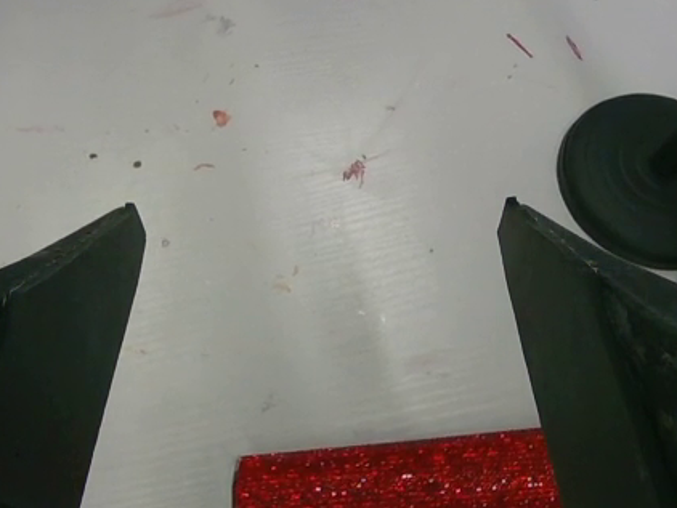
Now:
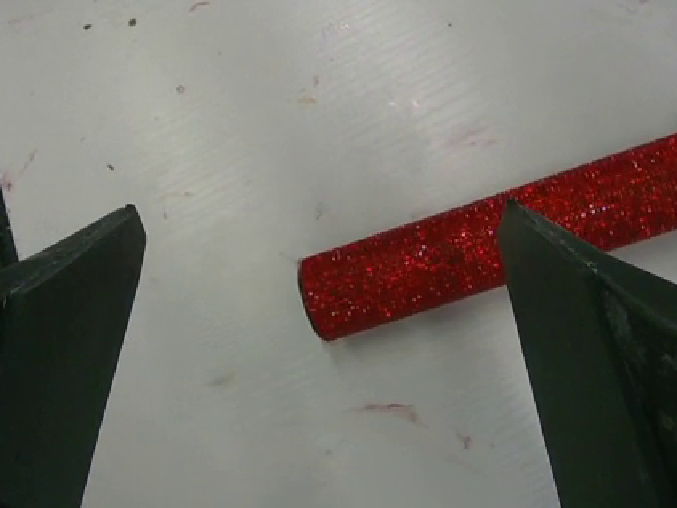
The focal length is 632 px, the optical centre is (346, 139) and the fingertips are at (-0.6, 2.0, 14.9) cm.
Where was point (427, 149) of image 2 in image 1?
[384, 368]
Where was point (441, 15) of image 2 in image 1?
[425, 238]
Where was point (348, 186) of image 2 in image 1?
[302, 387]
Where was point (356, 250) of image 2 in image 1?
[296, 463]
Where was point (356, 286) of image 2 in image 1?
[289, 505]
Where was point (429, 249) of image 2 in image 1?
[367, 482]
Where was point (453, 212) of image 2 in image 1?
[396, 446]
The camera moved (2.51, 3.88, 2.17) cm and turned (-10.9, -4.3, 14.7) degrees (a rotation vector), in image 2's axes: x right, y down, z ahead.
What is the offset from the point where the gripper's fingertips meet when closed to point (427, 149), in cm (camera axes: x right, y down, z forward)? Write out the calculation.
Same point in image 1: (384, 368)
Lens distortion: small
Without the rotation = (384, 368) rotated by (10.9, 4.3, -14.7) degrees = (469, 220)
Disparity in y = 220 - 149 = 71 px
Pixels from centre = 220 - 139 = 81 px
Depth = (focal length × move down - pixels from centre × move ahead) / disparity = (632 × 3.88 - 81 × 2.17) / 71 = (2452.16 - 175.77) / 71 = 2276.39 / 71 = 32.1 cm
Right of the camera = (x - centre x) × depth / focal length = (427 - 346) × 32.1 / 632 = 4.1 cm
Down from the camera = (y - centre y) × depth / focal length = (149 - 139) × 32.1 / 632 = 0.5 cm
From the fingertips = (right, down, depth) - fingertips = (4.1, 0.5, 32.1) - (-0.6, 2.0, 14.9) = (4.7, -1.5, 17.2) cm
Would closing now pinch that exact spot? no
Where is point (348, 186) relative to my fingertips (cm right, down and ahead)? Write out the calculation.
Same point in image 1: (302, 387)
Lens distortion: small
Without the rotation = (302, 387) rotated by (10.9, 4.3, -14.7) degrees = (396, 255)
Disparity in y = 255 - 186 = 69 px
Pixels from centre = 255 - 139 = 116 px
Depth = (focal length × move down - pixels from centre × move ahead) / disparity = (632 × 3.88 - 116 × 2.17) / 69 = (2452.16 - 251.72) / 69 = 2200.44 / 69 = 31.9 cm
Right of the camera = (x - centre x) × depth / focal length = (348 - 346) × 31.9 / 632 = 0.1 cm
Down from the camera = (y - centre y) × depth / focal length = (186 - 139) × 31.9 / 632 = 2.4 cm
From the fingertips = (right, down, depth) - fingertips = (0.1, 2.4, 31.9) - (-0.6, 2.0, 14.9) = (0.7, 0.4, 17.0) cm
Would closing now pinch that exact spot? no
